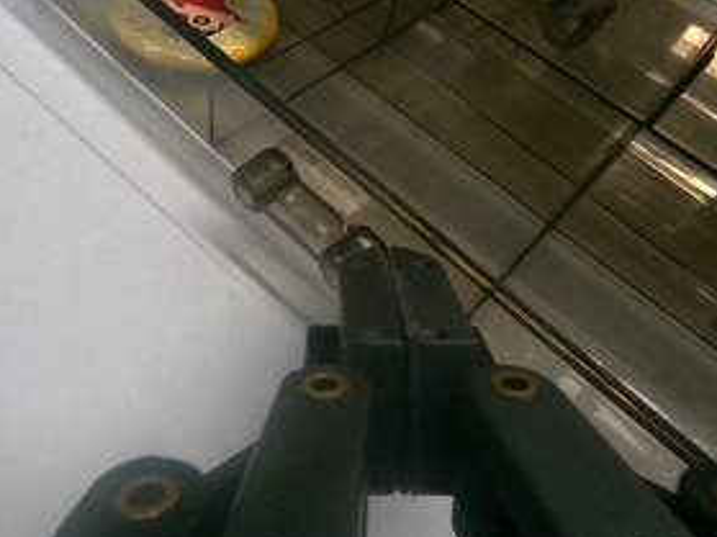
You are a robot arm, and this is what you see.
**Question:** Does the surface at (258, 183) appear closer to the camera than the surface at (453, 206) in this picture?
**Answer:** Yes

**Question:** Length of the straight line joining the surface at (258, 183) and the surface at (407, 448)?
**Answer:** Roughly 51 mm

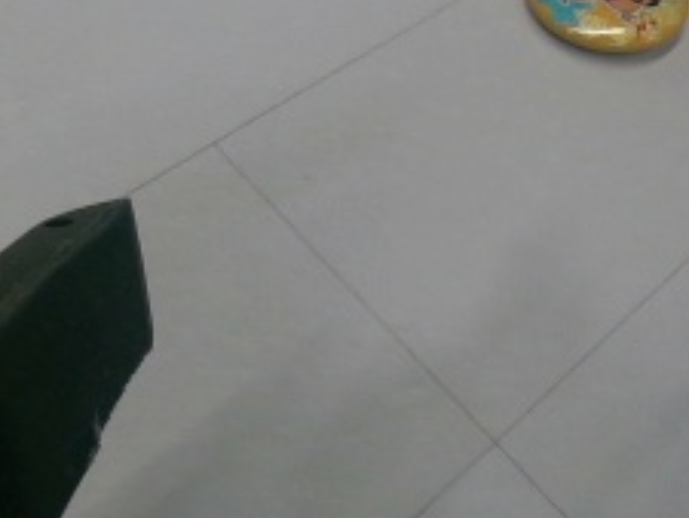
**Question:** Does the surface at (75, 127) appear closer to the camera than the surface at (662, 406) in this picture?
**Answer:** No

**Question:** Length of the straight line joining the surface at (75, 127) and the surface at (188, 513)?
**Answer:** Roughly 95 mm

